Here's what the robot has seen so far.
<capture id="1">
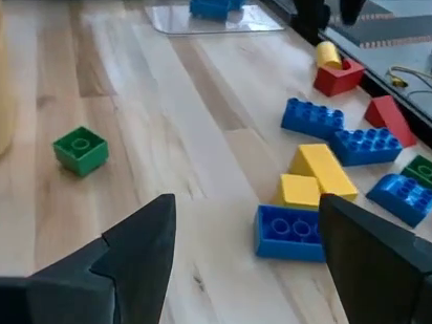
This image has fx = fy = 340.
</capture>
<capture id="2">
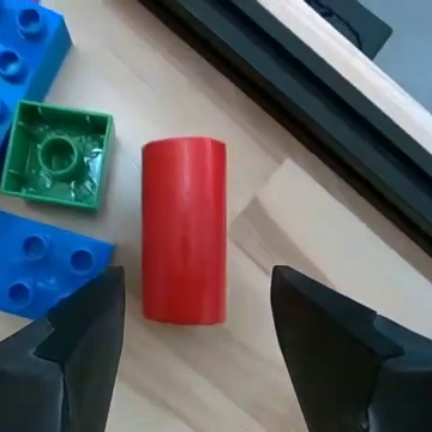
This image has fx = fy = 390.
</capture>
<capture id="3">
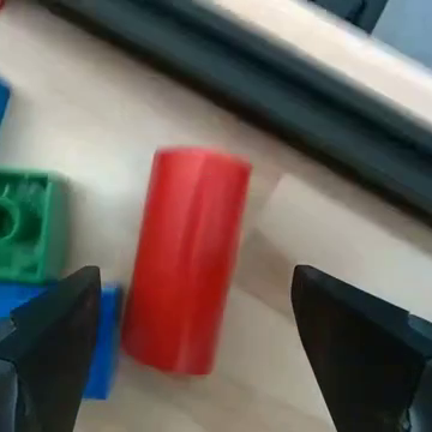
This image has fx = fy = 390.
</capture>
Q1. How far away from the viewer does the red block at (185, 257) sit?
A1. approx. 10.8 centimetres

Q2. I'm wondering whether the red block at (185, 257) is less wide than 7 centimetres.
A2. yep

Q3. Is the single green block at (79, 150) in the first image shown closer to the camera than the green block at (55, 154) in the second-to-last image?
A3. nope

